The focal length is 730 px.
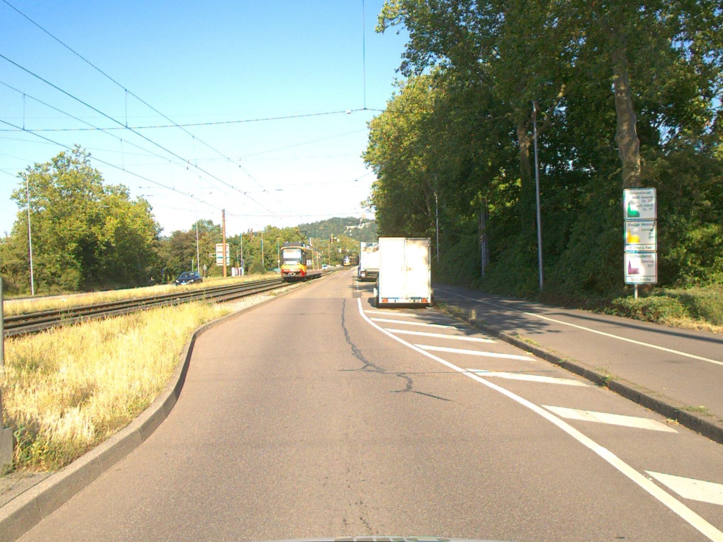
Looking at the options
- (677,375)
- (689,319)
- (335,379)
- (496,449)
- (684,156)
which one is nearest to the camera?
(496,449)

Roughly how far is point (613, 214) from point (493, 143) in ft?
51.0

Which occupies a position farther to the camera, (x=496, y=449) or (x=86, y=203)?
(x=86, y=203)

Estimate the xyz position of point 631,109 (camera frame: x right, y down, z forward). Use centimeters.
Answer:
(845, -481, 2286)

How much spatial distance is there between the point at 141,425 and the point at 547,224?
28.0m

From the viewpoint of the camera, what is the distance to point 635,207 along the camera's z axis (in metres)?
18.4

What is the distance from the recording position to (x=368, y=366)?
11363 millimetres

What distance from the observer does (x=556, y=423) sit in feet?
23.6

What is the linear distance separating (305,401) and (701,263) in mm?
13585

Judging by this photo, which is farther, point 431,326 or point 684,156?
point 684,156

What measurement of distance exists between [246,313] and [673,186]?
1373cm

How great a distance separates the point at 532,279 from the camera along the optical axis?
29445 millimetres

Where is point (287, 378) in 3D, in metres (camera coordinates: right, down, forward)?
(-1.02, 1.42, 10.08)

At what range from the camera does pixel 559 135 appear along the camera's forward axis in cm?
3254

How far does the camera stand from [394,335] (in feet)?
54.6

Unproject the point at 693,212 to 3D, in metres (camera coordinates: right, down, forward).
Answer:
(8.74, -1.48, 19.29)

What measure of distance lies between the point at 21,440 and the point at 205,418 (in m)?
2.55

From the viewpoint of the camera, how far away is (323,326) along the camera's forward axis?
1895 centimetres

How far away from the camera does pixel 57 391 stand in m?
7.18

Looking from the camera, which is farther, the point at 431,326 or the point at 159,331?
the point at 431,326

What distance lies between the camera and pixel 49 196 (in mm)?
69169

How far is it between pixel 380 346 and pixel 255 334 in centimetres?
380

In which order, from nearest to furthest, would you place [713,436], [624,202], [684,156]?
[713,436]
[624,202]
[684,156]
